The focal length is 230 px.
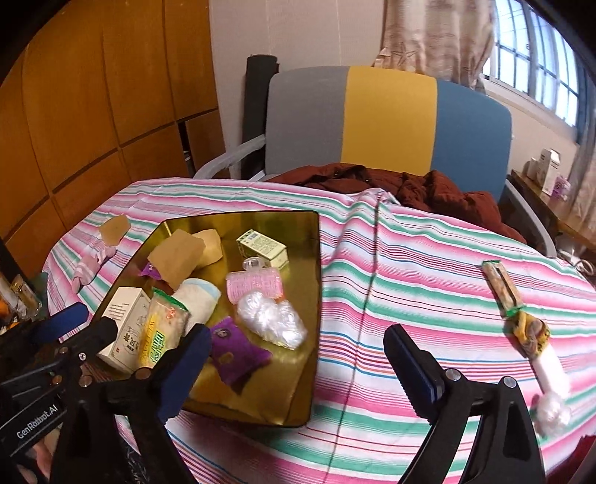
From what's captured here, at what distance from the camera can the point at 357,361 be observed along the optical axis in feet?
0.683

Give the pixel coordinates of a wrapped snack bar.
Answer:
(501, 285)

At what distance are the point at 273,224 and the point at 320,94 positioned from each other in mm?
841

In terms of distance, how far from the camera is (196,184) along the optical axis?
1.877 feet

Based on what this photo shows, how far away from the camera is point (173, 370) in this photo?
69 mm

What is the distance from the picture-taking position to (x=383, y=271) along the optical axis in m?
0.298

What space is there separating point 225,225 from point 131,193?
0.536 meters

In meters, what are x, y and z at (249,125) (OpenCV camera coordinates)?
(-0.250, -0.743, 1.122)

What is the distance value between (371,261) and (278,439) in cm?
25.4

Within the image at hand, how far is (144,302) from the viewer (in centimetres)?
22.1

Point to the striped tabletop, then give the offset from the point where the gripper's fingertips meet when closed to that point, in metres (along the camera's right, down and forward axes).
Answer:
(410, 268), offset (0.168, -0.019, 0.171)

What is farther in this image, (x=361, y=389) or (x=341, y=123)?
(x=341, y=123)

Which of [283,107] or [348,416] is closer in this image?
[348,416]

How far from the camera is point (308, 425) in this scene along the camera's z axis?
0.166 metres

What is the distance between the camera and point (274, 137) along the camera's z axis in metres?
1.032

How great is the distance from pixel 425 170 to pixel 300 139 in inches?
23.03

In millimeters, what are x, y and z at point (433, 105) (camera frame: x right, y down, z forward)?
(554, -600, 626)

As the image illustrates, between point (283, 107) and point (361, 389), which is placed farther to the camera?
point (283, 107)

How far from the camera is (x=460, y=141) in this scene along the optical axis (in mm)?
640
